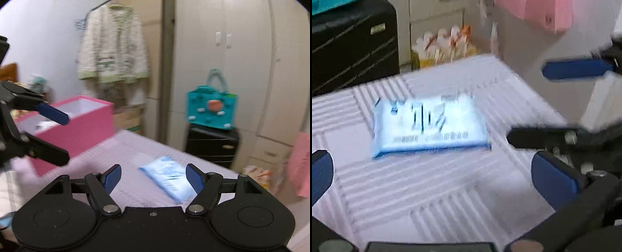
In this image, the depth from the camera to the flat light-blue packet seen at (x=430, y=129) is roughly 36 cm.
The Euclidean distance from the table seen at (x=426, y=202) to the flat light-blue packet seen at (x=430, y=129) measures 9 cm.
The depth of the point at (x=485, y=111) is 41 cm.
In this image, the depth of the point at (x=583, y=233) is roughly 7 cm.
